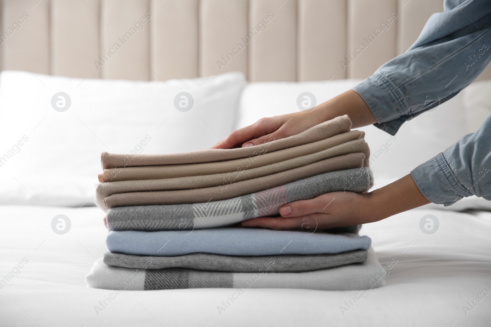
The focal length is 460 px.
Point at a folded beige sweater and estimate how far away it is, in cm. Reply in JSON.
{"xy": [229, 176], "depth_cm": 65.8}
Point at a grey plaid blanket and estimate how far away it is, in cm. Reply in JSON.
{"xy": [240, 280], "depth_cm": 61.6}
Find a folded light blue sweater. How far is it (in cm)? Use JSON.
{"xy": [232, 243], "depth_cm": 62.5}
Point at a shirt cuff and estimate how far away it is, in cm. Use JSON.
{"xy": [438, 182], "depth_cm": 69.5}
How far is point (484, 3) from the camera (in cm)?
77.0
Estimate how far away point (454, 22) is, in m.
0.789
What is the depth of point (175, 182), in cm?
65.0
